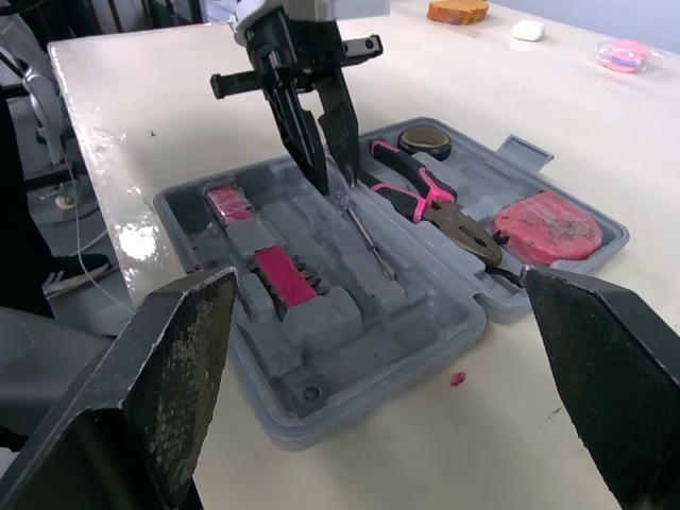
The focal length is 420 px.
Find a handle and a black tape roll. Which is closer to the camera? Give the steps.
Handle: pixel (430, 188), depth ≈ 28.8 cm
Black tape roll: pixel (428, 140), depth ≈ 34.2 cm
Compare the depths: 28.8 < 34.2
Closer: handle
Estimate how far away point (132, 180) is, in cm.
34.7
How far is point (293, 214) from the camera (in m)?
0.29
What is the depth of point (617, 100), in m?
0.49
